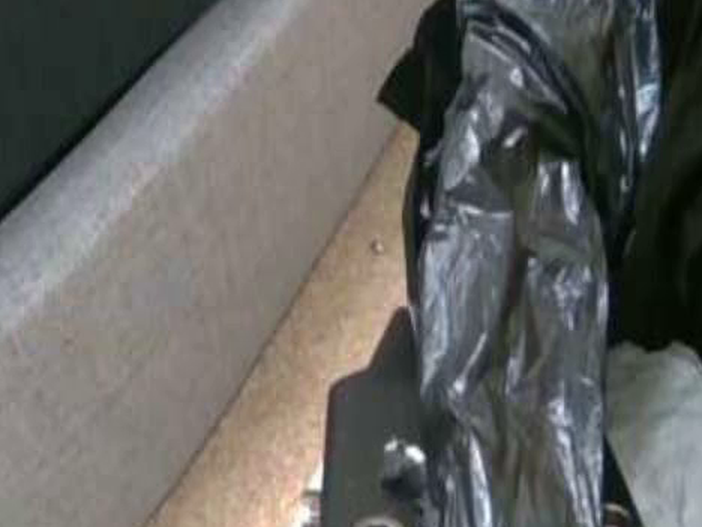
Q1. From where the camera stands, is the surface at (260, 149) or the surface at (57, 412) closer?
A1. surface at (57, 412)

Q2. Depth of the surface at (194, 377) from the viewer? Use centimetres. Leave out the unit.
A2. 49.8

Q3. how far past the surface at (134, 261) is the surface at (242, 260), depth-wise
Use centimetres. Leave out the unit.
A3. 9.0

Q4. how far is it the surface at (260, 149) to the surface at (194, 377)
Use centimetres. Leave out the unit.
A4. 12.5

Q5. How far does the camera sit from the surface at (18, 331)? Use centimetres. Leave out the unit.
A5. 35.8

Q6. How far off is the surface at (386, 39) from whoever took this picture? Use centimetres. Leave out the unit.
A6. 58.7

